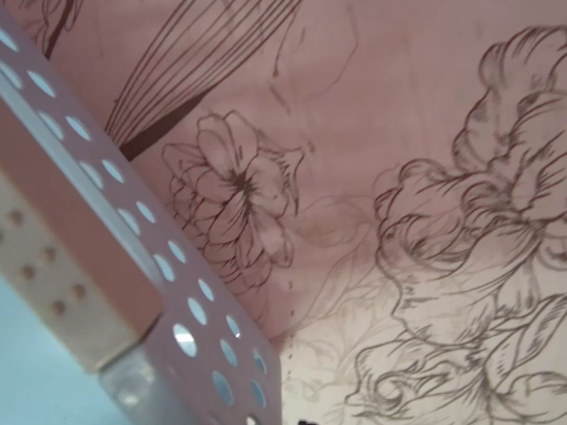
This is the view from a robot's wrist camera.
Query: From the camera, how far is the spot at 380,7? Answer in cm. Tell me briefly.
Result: The depth of the spot at 380,7 is 13.4cm.
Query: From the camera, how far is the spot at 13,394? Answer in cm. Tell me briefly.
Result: The depth of the spot at 13,394 is 14.0cm.
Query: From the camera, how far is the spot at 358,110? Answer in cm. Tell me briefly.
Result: The depth of the spot at 358,110 is 13.6cm.
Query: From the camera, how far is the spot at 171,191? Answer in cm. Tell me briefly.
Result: The depth of the spot at 171,191 is 14.8cm.
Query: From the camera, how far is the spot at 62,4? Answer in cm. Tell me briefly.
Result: The depth of the spot at 62,4 is 15.0cm.
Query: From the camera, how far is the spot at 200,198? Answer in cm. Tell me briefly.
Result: The depth of the spot at 200,198 is 14.6cm.
